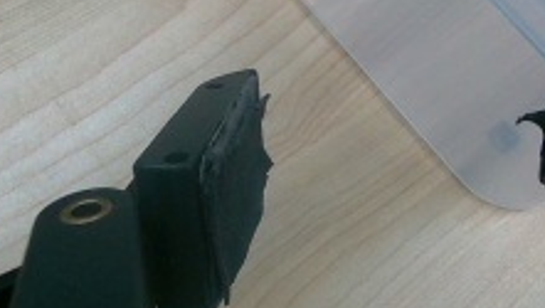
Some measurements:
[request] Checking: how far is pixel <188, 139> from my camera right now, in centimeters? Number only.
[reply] 8.4
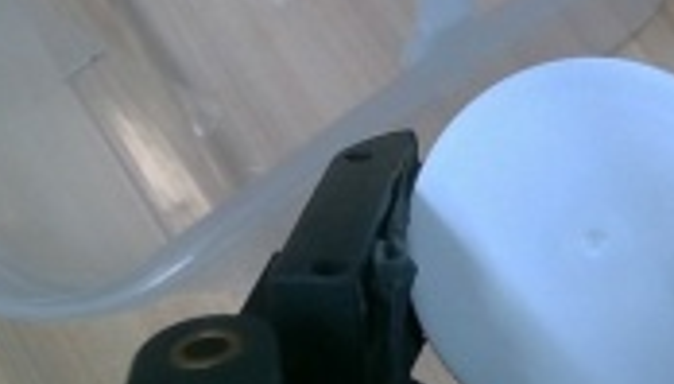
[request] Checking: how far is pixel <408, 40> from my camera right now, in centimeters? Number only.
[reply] 25.2
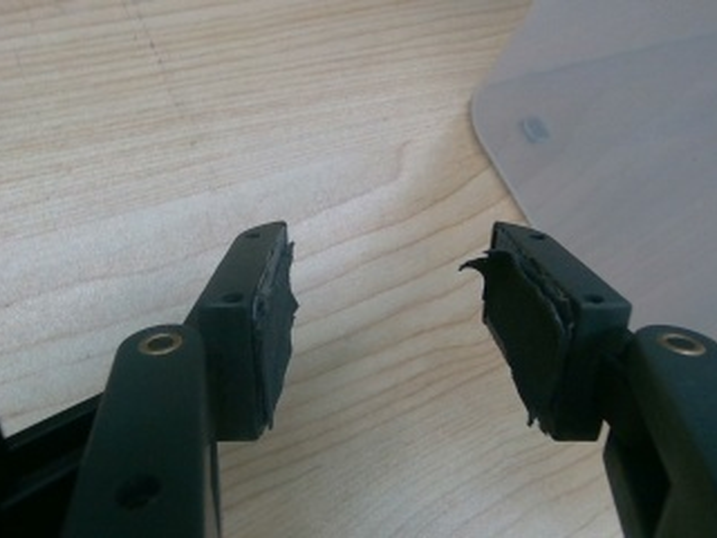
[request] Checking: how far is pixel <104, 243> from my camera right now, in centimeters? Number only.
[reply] 13.5
